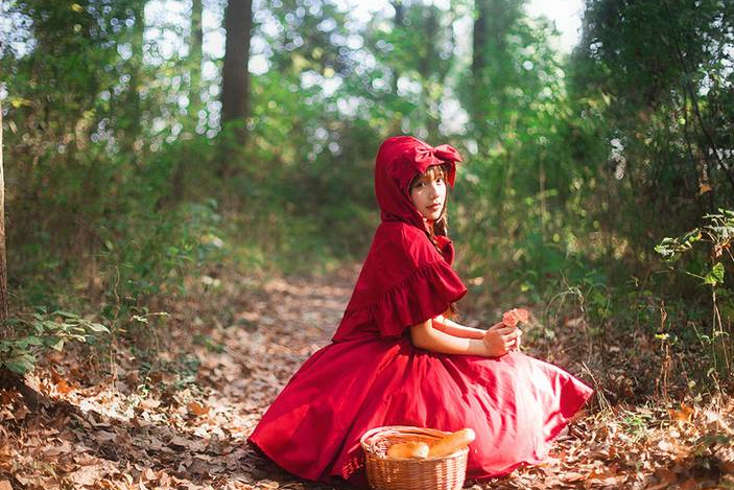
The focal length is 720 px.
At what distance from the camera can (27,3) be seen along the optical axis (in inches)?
217

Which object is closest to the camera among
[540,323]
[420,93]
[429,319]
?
[429,319]

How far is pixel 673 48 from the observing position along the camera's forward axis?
15.5 ft

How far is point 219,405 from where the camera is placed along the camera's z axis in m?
4.91

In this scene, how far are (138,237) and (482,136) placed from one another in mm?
5721

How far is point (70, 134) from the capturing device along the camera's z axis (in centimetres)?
653

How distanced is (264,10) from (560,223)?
15504mm

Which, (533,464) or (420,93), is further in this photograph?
(420,93)

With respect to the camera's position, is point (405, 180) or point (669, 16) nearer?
point (405, 180)

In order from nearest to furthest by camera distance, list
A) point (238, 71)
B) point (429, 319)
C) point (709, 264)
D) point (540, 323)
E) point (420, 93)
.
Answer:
point (429, 319), point (709, 264), point (540, 323), point (238, 71), point (420, 93)

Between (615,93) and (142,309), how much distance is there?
3.90 m

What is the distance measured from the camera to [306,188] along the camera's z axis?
45.2 feet

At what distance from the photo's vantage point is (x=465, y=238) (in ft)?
27.6

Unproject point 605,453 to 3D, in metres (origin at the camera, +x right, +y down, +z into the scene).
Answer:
(1.18, 1.04, 3.61)

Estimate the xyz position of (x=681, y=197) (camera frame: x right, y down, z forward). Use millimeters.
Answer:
(2202, -330, 5084)

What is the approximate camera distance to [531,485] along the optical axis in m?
3.41

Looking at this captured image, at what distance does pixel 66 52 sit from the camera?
614cm

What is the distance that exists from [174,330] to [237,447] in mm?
2015

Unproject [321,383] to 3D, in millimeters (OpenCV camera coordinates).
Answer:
(-231, 697, 3609)

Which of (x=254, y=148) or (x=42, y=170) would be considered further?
(x=254, y=148)

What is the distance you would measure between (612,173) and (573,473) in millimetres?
3244

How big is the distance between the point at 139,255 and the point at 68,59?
1.78m

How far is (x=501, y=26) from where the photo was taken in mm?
14386
